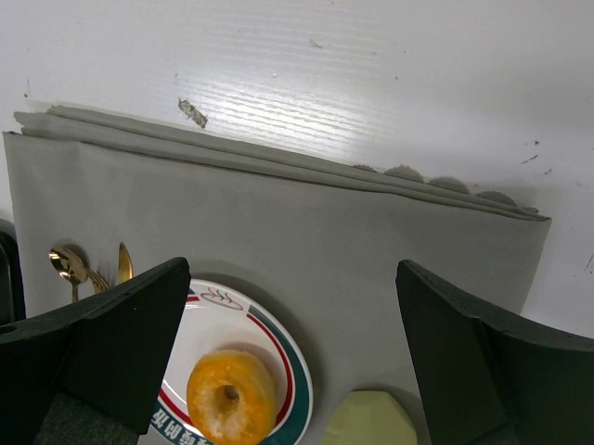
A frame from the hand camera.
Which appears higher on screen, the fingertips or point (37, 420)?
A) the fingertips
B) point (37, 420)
A
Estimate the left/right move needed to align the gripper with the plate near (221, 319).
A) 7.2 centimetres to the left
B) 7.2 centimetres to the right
A
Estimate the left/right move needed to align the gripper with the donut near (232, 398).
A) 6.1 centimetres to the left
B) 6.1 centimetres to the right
A
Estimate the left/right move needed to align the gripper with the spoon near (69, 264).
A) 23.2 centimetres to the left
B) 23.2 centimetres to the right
A
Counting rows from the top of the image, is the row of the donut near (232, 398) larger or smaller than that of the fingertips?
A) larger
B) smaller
A
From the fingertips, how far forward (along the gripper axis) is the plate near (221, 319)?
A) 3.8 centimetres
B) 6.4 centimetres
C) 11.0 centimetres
B
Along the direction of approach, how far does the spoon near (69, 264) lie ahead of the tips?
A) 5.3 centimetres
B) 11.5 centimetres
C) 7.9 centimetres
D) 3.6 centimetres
B
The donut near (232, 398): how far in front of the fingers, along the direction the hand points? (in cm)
0.6 centimetres
